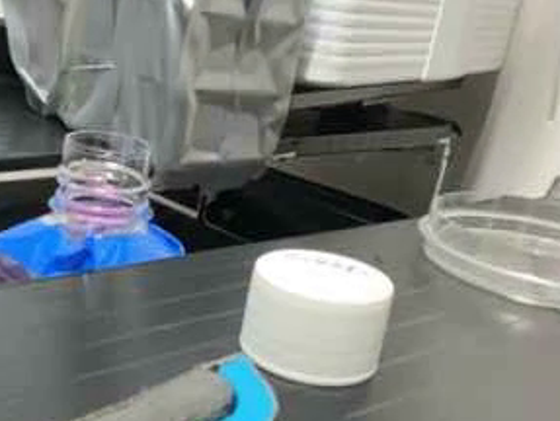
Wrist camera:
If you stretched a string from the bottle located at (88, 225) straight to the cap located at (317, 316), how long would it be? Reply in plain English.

I'd say 113 millimetres.

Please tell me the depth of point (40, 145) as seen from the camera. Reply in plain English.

About 435 millimetres.

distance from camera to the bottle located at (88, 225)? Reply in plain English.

303 millimetres from the camera.

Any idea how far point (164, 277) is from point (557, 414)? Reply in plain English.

Just about 126 millimetres.

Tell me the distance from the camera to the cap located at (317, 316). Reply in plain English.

Around 226 millimetres.

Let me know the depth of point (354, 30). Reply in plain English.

Depth: 484 millimetres.

